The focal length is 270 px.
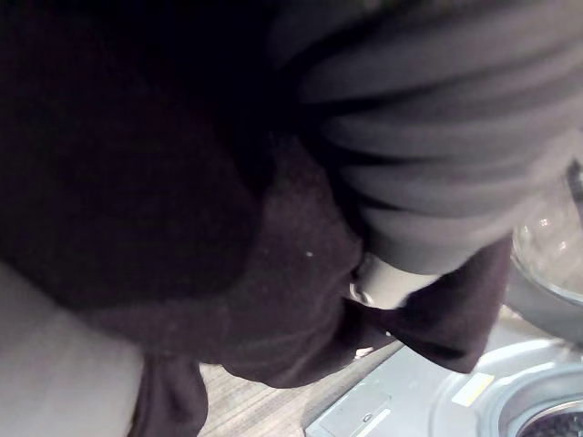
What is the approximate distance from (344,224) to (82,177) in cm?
7.4

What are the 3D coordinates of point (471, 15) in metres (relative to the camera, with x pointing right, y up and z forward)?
(0.028, 0.034, 0.044)

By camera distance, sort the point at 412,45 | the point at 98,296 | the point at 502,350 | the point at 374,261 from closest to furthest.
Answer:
1. the point at 412,45
2. the point at 98,296
3. the point at 374,261
4. the point at 502,350

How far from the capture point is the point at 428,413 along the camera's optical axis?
480mm

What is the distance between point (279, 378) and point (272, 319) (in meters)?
0.064

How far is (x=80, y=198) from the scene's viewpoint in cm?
6.8

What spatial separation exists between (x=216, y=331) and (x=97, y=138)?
0.064 meters

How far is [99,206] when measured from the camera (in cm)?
6.7

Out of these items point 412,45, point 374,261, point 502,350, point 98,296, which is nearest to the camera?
point 412,45

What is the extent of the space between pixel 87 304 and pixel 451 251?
9.7cm

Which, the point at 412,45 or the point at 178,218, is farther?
the point at 178,218

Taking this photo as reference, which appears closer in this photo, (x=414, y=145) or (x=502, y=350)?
(x=414, y=145)

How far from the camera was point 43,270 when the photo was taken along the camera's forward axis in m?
0.069

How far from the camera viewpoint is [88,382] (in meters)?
0.098

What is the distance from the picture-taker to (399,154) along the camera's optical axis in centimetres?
6.4

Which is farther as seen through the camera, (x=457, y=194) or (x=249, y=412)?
(x=249, y=412)

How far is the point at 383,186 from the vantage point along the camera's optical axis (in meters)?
0.071

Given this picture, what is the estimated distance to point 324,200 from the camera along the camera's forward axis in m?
0.086

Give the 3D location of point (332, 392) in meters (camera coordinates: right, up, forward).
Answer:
(0.075, -0.385, 0.640)

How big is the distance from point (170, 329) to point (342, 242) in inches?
2.25

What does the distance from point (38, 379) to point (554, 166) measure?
0.152 metres

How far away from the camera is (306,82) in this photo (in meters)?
0.060

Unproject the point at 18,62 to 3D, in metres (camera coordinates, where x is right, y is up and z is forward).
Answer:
(-0.076, 0.044, 0.072)
